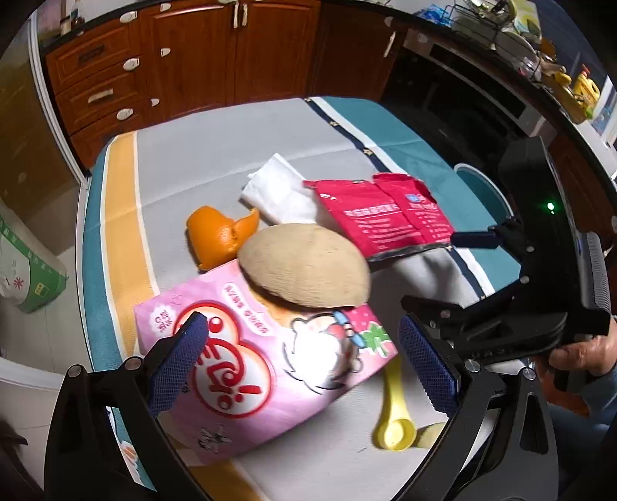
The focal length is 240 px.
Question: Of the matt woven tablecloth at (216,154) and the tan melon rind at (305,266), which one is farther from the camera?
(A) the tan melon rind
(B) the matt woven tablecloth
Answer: (B)

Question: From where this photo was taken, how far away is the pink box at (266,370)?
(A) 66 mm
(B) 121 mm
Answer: (B)

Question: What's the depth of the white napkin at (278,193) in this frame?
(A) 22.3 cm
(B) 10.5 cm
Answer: (A)

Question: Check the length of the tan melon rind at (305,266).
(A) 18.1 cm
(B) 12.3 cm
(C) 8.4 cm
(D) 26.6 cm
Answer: (C)

